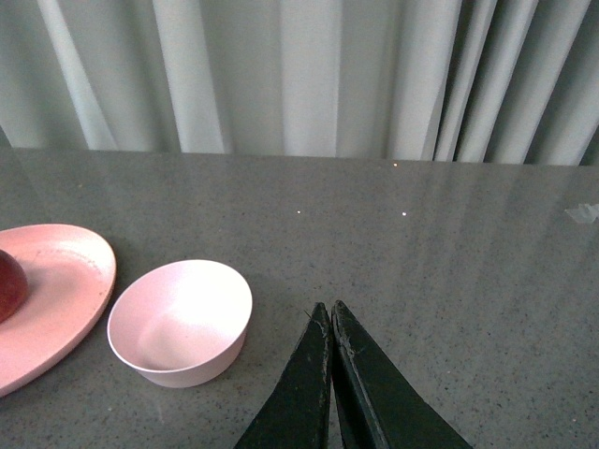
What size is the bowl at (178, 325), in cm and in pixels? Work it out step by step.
True size ≈ 12.1 cm
Edge pixels: (144, 376), (220, 263)
Size in the image = √((220 - 144)² + (376 - 263)²) = 136 px
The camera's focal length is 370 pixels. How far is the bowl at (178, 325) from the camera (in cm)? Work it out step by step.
Distance from the camera = focal length × true size / size in the image = 370 × 12.1 / 136 = 32.9 cm
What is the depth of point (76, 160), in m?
0.646
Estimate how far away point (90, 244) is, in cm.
42.6
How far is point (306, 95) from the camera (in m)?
0.590
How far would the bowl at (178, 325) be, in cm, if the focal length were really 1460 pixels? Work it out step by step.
Distance from the camera = focal length × true size / size in the image = 1460 × 12.1 / 136 = 129.9 cm
